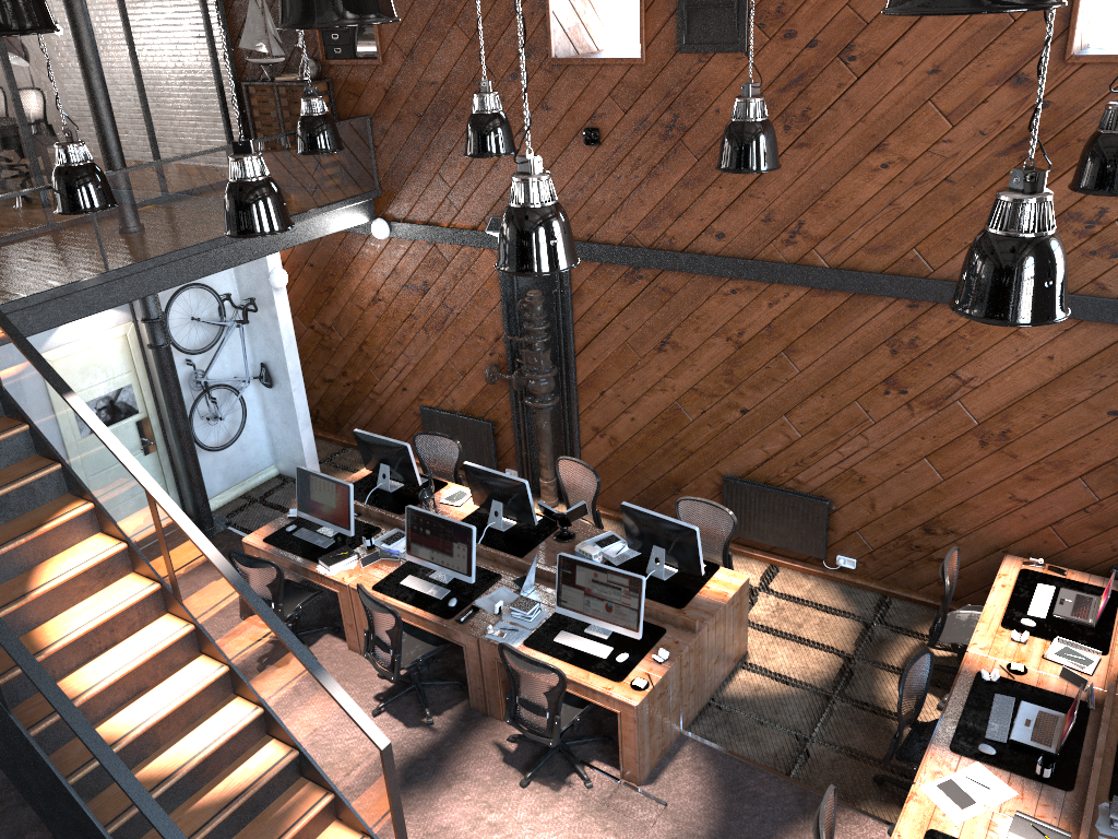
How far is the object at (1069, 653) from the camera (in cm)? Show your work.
Edges: (1048, 646), (1097, 664)
True size ≈ 35.3 cm
Apparent size = √((1097 - 1048)² + (664 - 646)²) = 52 px
Focal length ≈ 970 px
Distance from the camera = focal length × true size / apparent size = 970 × 35.3 / 52 = 658.5 cm
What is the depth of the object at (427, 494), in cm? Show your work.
Edges: (428, 476), (431, 511)
True size ≈ 31.3 cm
Apparent size = √((431 - 428)² + (511 - 476)²) = 35 px
Distance from the camera = focal length × true size / apparent size = 970 × 31.3 / 35 = 867.5 cm
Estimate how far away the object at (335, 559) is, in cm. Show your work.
Edges: (317, 569), (358, 554)
True size ≈ 36.7 cm
Apparent size = √((358 - 317)² + (569 - 554)²) = 44 px
Distance from the camera = focal length × true size / apparent size = 970 × 36.7 / 44 = 809.1 cm
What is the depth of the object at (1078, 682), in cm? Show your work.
Edges: (1062, 666), (1095, 701)
True size ≈ 30.5 cm
Apparent size = √((1095 - 1062)² + (701 - 666)²) = 48 px
Distance from the camera = focal length × true size / apparent size = 970 × 30.5 / 48 = 616.4 cm
